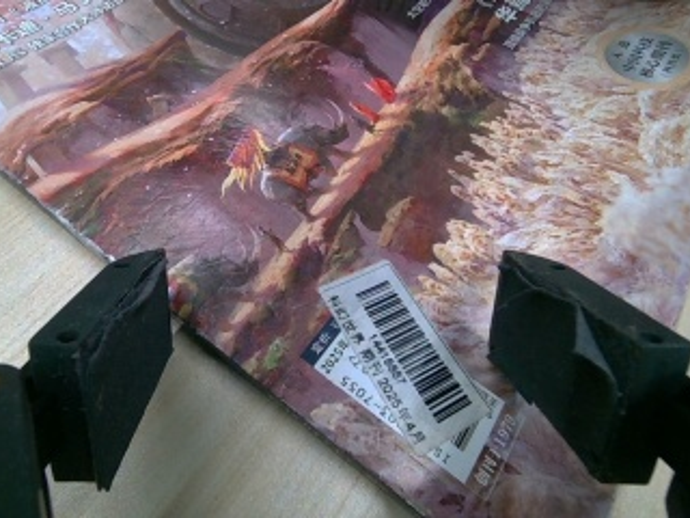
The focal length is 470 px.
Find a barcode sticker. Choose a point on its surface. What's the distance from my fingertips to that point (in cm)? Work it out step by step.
Where the fingertips would meet: at (332, 290), depth ≈ 11.4 cm
Barcode sticker: at (432, 396), depth ≈ 9.8 cm
Forward = object depth - fingertip depth = 9.8 - 11.4 = -1.6 cm
Right of the fingertips ≈ 2.0 cm
Down from the fingertips ≈ 2.1 cm
Total distance = √(forward² + right² + down²) = √((-1.6)² + 2.0² + 2.1²) = 3.3 cm
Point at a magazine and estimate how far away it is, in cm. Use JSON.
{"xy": [305, 141], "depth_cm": 12.9}
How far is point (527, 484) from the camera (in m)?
0.093
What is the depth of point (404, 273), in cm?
11.1
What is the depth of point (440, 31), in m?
0.158
